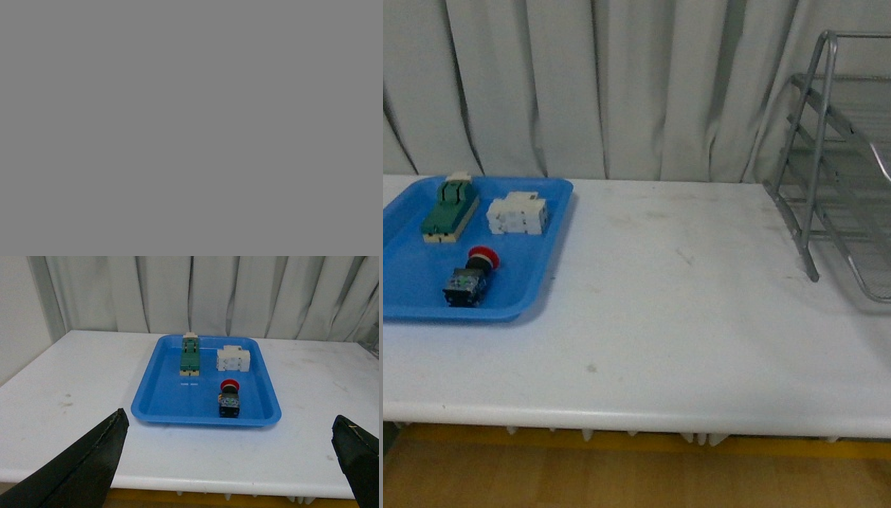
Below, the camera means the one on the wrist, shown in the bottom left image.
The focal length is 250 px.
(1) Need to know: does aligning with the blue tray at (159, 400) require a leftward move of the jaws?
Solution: Yes
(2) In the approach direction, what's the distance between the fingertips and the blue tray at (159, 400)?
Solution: 32.5 cm
